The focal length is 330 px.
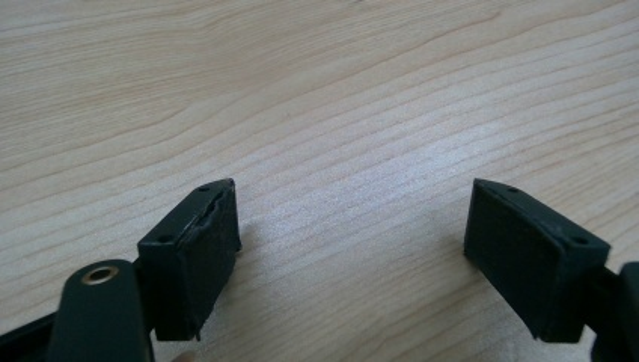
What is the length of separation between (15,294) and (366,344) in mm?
105

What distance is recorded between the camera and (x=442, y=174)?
117 mm

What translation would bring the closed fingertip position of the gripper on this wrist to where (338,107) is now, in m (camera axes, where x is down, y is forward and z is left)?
(-0.037, 0.019, 0.002)

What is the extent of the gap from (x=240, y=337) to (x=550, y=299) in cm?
7.5

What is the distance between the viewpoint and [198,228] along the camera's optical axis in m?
0.066

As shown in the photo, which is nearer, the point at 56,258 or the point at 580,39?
the point at 56,258

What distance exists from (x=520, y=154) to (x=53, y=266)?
0.535 ft

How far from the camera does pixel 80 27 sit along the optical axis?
0.519 ft

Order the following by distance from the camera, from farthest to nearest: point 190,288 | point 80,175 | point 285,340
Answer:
point 80,175 → point 285,340 → point 190,288

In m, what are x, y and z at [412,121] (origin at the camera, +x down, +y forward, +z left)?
(-0.024, 0.129, -0.036)

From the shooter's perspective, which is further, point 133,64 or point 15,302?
point 133,64

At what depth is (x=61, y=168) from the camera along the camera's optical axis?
119mm

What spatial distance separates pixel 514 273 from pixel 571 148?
0.264 ft

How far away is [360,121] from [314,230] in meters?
0.049

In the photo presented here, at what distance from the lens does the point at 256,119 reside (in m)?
0.130

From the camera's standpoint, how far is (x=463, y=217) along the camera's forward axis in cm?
10.8

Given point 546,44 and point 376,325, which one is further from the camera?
point 546,44

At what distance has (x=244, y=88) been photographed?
0.138 metres

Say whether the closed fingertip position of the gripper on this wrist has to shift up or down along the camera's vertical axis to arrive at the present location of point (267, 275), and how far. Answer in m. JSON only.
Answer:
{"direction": "down", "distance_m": 0.021}

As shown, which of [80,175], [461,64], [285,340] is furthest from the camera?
[461,64]

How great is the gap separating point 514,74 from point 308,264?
0.121 metres

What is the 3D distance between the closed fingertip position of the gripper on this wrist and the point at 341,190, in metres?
0.005

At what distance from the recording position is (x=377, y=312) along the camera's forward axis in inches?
3.71

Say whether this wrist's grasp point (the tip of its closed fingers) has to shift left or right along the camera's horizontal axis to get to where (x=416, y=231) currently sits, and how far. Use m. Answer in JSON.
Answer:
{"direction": "right", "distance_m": 0.022}

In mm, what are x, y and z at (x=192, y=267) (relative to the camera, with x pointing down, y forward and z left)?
(17, 63, 24)

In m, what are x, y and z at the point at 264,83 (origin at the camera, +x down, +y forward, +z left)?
(-0.042, 0.139, 0.023)

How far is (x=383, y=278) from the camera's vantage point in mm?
99
